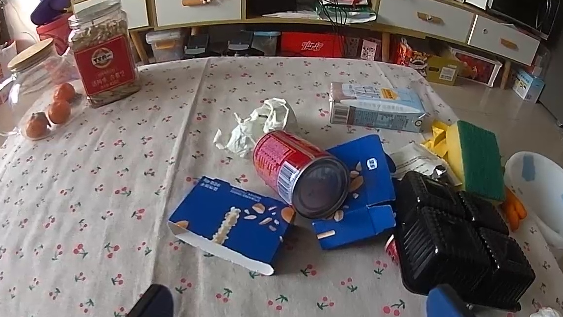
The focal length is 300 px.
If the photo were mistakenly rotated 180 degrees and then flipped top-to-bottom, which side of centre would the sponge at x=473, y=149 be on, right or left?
left

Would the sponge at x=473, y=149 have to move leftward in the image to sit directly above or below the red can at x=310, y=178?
yes

